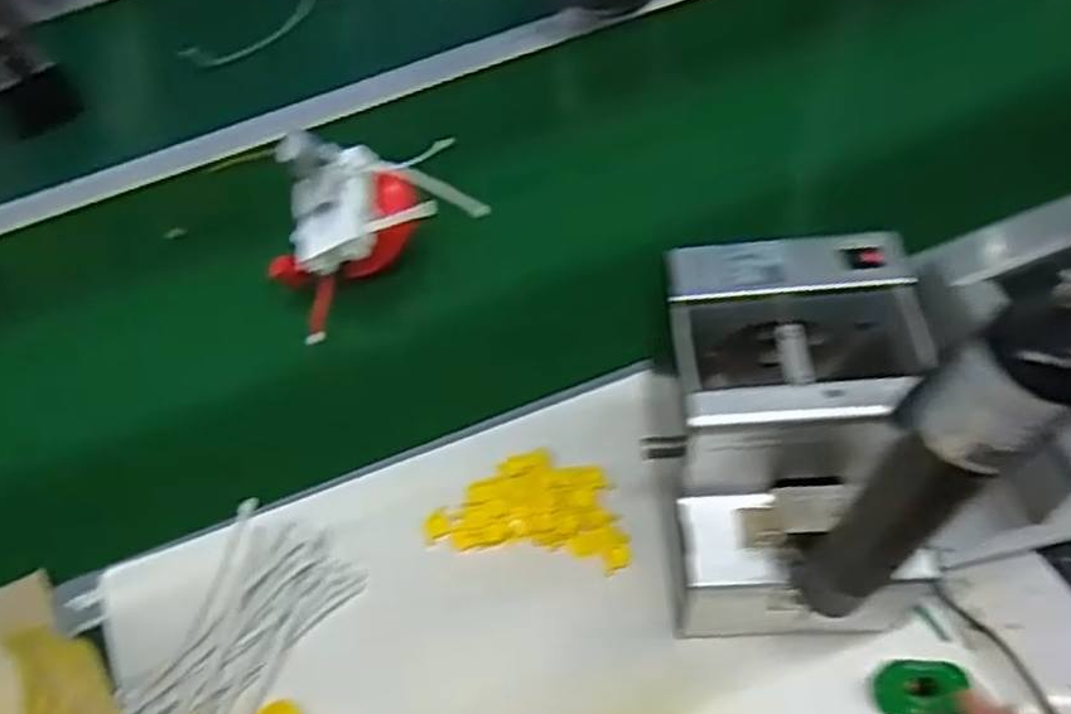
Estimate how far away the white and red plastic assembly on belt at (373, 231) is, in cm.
66.2
